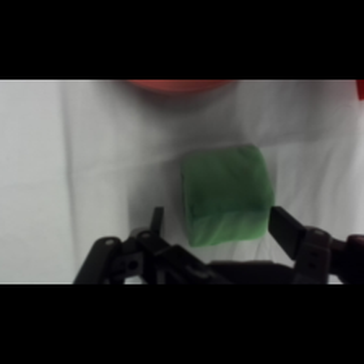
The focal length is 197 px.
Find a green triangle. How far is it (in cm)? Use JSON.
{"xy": [224, 195], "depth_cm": 16.5}
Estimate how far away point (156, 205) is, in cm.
21.0
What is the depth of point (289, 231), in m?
0.122
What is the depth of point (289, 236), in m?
0.123
